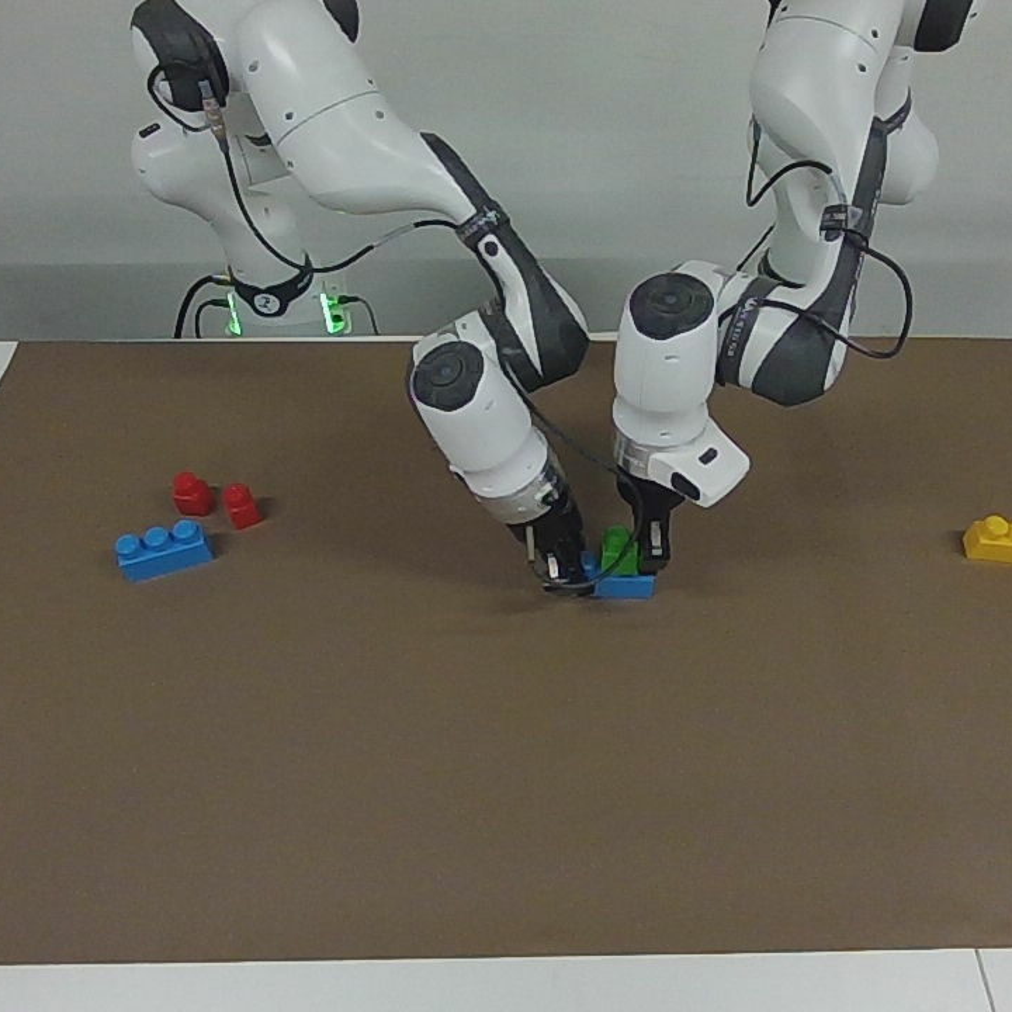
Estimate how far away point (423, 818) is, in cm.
85.3
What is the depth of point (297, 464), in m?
1.105
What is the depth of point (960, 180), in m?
1.801
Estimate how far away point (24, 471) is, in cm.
109.0
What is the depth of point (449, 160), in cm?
78.0
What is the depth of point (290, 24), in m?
0.730
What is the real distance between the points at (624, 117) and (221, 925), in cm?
148.6
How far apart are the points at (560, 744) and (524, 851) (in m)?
0.112
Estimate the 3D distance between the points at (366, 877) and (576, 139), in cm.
138.9
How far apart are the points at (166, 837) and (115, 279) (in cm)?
146.6
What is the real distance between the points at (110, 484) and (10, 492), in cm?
12.0
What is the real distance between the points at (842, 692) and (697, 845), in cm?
23.7
